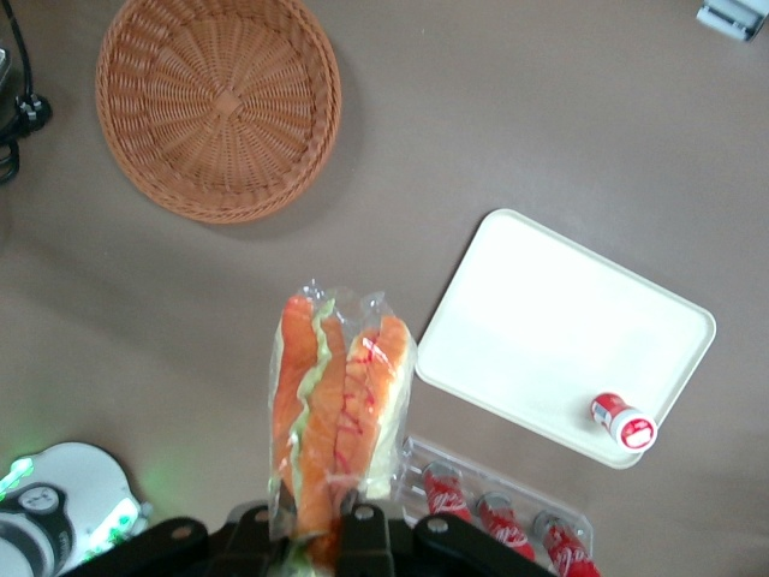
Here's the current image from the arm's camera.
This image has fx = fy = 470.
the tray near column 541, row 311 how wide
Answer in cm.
26.8 cm
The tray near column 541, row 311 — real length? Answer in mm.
379 mm
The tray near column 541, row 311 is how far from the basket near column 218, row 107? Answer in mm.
509 mm
